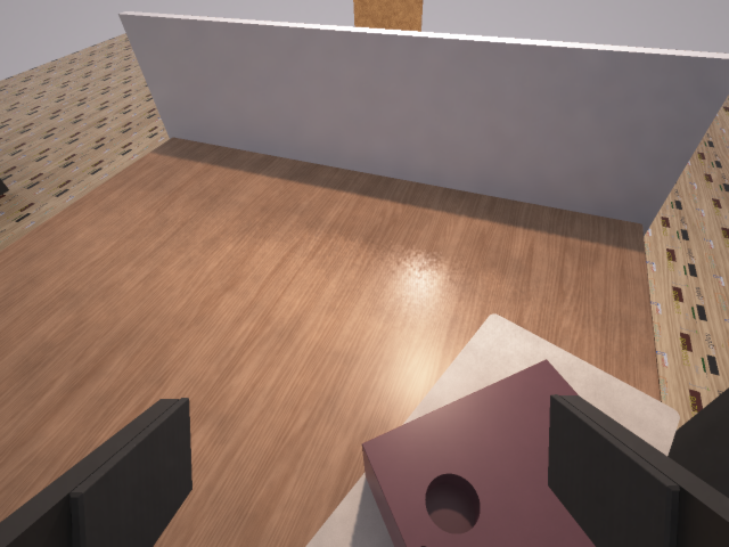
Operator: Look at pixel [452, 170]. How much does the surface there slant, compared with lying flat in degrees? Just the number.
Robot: 90
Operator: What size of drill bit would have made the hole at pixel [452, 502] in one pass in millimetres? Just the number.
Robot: 40
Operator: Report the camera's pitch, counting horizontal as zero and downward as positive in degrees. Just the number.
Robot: 45
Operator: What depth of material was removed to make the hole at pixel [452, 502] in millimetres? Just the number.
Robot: 25
